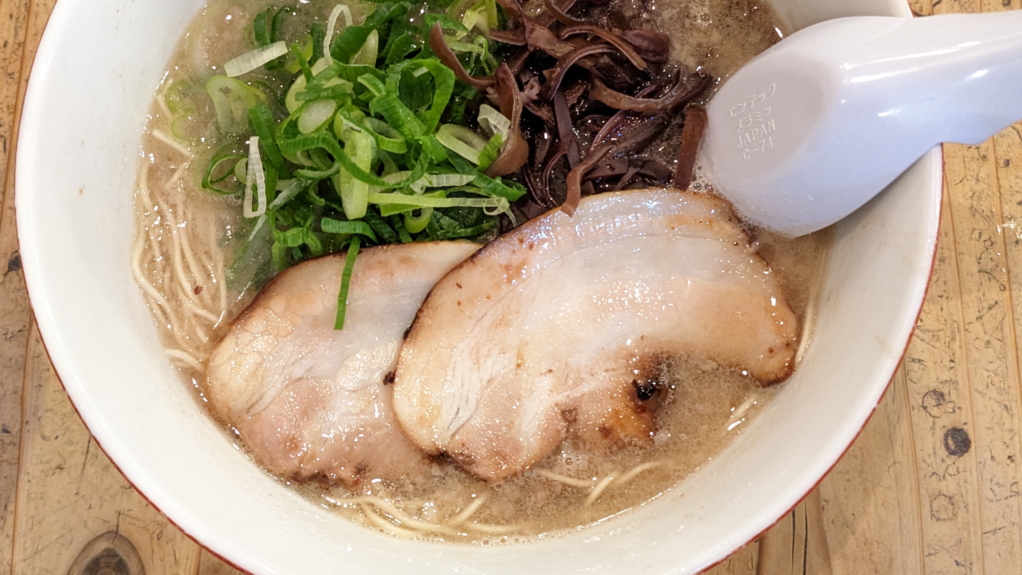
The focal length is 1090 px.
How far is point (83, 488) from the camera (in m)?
0.278
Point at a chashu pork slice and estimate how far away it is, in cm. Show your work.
Location: (585, 328)
Edge pixels: (393, 406), (762, 259)
Span in the image = sqrt((762 - 393)^2 + (406 - 259)^2) = 397 px
Physical span: about 9.8 cm
Distance = focal length * physical span / span in the image = 1090 * 9.8 / 397 = 26.9 cm
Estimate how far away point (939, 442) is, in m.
0.277
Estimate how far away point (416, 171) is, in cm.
25.7
